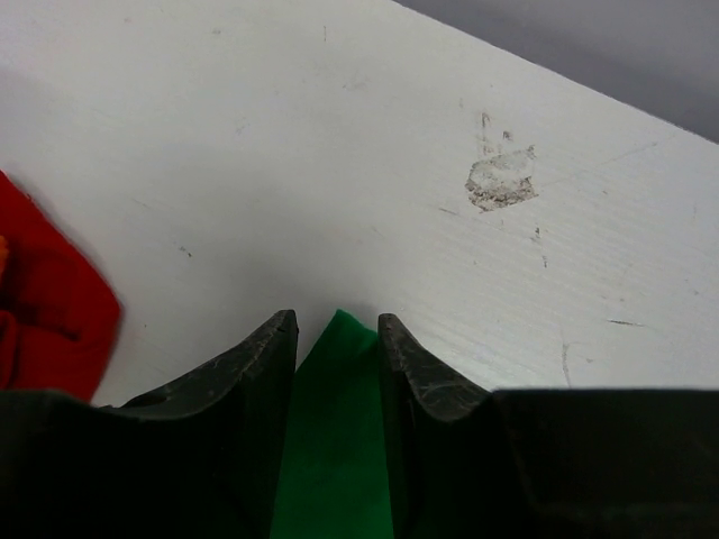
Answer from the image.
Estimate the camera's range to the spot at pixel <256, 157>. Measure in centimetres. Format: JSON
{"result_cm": 17.1}

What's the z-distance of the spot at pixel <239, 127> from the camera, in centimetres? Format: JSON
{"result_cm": 17.2}

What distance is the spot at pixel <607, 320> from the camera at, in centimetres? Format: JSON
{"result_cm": 16.2}

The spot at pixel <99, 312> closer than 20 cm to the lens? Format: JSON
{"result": true}

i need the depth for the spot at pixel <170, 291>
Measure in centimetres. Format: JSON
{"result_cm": 16.4}

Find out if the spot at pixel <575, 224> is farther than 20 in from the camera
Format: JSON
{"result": false}

